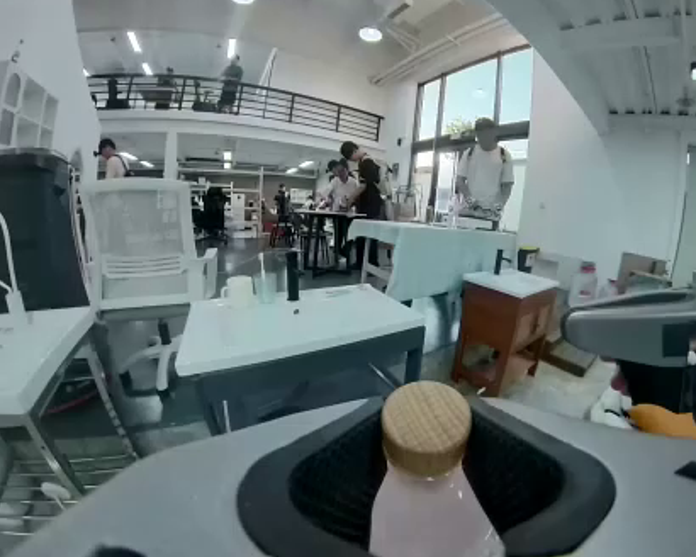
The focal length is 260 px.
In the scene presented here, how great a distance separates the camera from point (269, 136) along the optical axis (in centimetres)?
540.4

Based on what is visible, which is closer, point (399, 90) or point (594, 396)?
point (594, 396)

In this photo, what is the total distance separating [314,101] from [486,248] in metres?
5.823

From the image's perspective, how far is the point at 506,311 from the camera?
119.4 cm

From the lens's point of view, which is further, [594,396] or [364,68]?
[364,68]

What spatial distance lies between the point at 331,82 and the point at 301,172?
7.756 ft

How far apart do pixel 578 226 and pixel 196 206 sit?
670.9cm

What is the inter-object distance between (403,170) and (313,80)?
10.170 feet

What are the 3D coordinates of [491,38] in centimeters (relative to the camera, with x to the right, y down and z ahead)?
(241.0, -467.7, 319.8)

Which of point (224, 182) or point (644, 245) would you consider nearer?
point (644, 245)

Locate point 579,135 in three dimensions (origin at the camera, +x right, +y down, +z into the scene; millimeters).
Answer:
(3159, -2107, 2337)

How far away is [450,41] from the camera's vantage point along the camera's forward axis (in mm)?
3641

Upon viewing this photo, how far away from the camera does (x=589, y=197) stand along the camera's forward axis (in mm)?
2383

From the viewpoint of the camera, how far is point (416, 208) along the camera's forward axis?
5792 millimetres

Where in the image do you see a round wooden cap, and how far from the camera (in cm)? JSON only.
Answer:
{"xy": [426, 427], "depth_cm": 8.0}

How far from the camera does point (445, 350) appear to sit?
151.9 centimetres

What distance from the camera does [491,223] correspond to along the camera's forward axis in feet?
5.857

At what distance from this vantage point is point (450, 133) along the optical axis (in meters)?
4.705
